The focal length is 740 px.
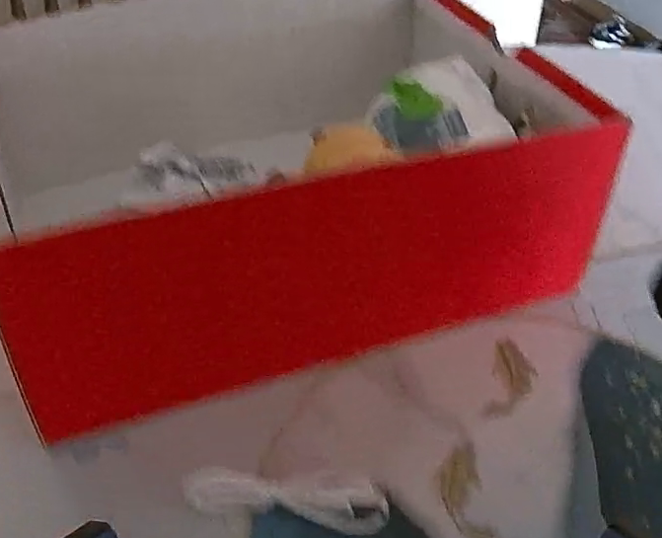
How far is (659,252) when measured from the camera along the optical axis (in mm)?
415

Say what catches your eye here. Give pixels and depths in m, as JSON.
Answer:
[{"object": "red box", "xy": [289, 274], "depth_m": 0.284}]

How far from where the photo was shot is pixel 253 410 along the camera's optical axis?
312 millimetres

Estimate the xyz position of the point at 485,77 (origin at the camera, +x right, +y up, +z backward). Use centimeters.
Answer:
(8.7, 11.1, -40.7)

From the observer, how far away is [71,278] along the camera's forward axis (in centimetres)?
24.2

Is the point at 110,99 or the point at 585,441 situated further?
the point at 110,99

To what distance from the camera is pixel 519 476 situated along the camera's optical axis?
289 mm

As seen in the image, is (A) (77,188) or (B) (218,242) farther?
(A) (77,188)

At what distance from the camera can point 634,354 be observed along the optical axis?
13.65 inches

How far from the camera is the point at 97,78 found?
16.11 inches

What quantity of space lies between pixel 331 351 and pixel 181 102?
20.4cm

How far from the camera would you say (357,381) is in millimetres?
326

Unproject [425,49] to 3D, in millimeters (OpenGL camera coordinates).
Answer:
(60, 143, -464)

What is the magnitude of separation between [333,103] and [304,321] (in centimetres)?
22.7

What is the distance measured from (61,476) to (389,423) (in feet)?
0.461

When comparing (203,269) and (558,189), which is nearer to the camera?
(203,269)

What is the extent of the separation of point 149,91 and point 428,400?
0.822ft

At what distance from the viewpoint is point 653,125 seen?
543 mm
